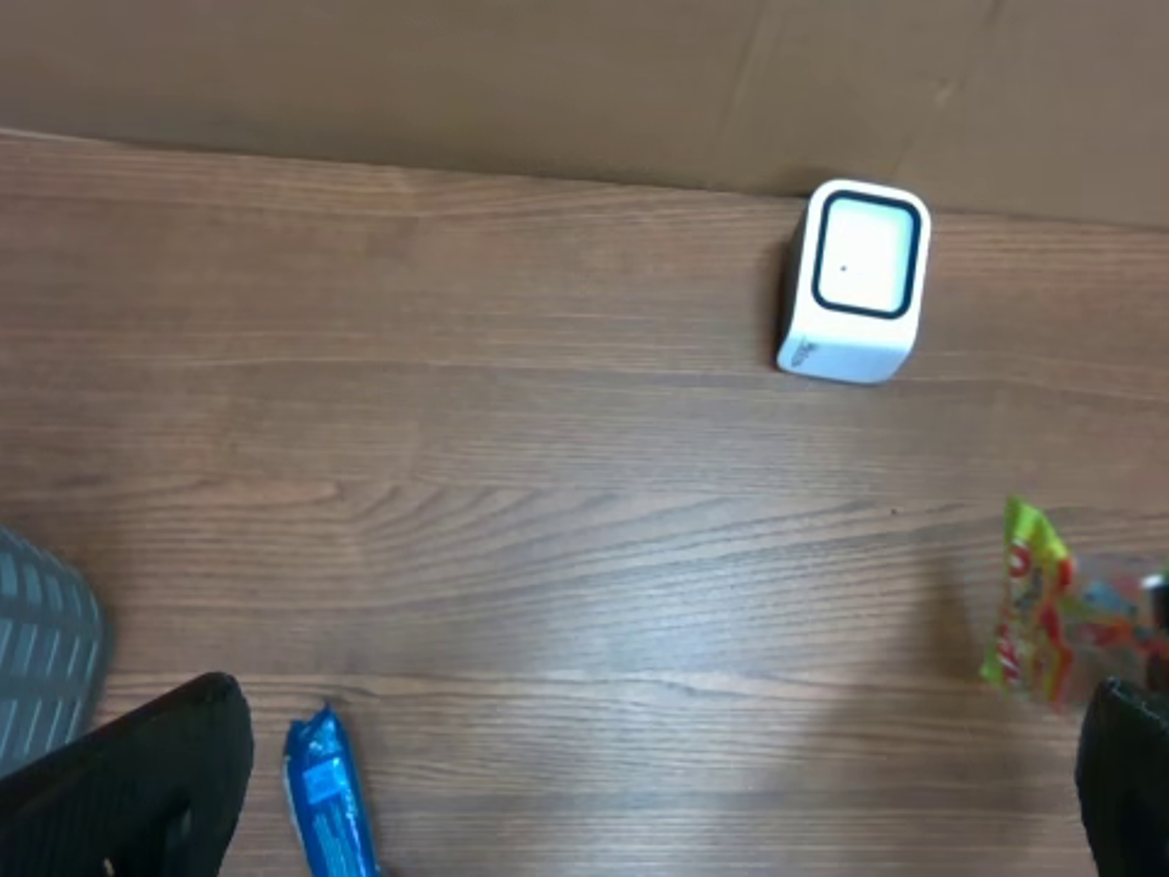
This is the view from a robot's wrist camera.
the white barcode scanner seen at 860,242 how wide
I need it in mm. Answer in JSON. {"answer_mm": 93}
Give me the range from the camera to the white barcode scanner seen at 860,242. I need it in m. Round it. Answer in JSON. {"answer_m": 0.55}
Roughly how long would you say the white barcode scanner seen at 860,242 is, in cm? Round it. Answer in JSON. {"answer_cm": 14}
